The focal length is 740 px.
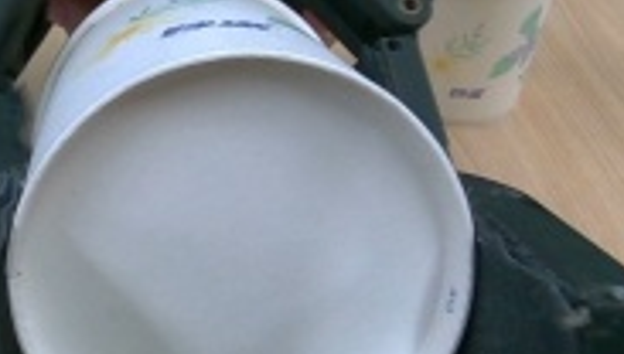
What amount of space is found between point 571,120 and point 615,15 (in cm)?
9.5

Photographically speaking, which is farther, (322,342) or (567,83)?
(567,83)

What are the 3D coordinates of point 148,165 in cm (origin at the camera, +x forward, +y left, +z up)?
(7.8, 1.8, 0.1)

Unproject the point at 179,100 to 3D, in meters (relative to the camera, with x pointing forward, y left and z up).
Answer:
(0.077, 0.014, 0.008)

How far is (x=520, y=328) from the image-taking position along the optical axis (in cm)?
8.2

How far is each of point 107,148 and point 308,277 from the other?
27 mm

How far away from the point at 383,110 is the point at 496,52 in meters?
0.274

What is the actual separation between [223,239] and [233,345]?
13 millimetres

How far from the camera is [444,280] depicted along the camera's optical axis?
0.290ft

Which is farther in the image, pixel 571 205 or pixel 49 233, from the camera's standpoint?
pixel 571 205

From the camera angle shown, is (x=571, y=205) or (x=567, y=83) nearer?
(x=571, y=205)

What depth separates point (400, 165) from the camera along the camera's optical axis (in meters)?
0.084

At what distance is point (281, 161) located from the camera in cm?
8.1

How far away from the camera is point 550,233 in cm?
8.8

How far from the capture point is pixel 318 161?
82mm

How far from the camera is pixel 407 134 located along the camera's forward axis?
83 mm

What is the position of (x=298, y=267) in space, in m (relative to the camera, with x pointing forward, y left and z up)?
(0.084, 0.002, -0.010)

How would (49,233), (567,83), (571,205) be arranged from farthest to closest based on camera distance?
(567,83), (571,205), (49,233)

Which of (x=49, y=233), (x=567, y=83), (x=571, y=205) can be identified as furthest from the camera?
(x=567, y=83)

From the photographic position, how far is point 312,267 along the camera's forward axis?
85mm

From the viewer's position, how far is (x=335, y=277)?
0.281 ft

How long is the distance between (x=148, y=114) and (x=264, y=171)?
0.014 m
